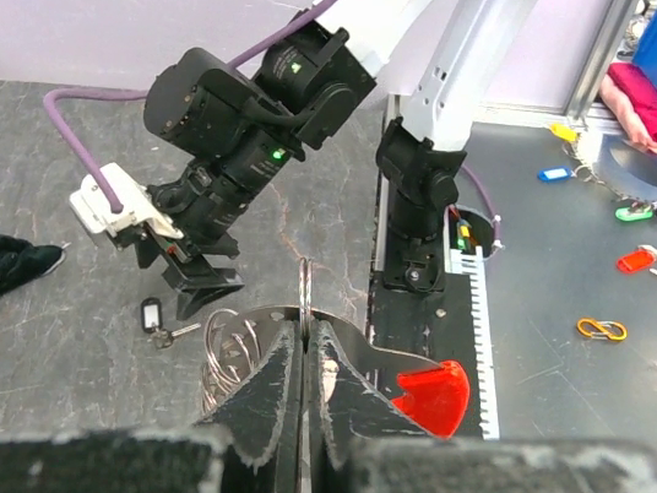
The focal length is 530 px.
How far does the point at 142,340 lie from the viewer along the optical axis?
549 mm

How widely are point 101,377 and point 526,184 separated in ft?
1.925

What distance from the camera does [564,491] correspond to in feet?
0.102

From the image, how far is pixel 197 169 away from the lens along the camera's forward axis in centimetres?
43.4

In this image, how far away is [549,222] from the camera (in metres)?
0.688

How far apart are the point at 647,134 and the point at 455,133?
428 millimetres

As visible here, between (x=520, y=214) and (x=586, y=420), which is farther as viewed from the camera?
(x=520, y=214)

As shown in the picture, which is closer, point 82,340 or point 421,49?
point 82,340

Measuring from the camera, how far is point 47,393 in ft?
1.650

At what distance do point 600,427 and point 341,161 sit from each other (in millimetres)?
461

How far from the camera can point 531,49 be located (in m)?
0.799

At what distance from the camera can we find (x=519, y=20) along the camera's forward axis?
48.3 cm

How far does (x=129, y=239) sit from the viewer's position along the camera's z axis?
1.266 feet

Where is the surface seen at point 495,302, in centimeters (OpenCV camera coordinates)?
(18.7, 6.3, 59.7)

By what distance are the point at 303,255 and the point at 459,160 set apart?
0.687 feet

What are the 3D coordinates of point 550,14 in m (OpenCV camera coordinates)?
(0.312, -0.326, 0.759)

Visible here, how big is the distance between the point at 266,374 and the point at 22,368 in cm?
52.3

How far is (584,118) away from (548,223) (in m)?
0.265

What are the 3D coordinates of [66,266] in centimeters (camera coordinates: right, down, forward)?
(-30.9, 2.4, 61.2)

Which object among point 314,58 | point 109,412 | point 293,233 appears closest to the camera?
point 314,58

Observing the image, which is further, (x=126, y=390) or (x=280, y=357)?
(x=126, y=390)

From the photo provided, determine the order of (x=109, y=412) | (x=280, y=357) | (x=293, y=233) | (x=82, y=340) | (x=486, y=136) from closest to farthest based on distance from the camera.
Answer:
1. (x=280, y=357)
2. (x=109, y=412)
3. (x=82, y=340)
4. (x=293, y=233)
5. (x=486, y=136)

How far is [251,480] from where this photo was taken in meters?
0.043
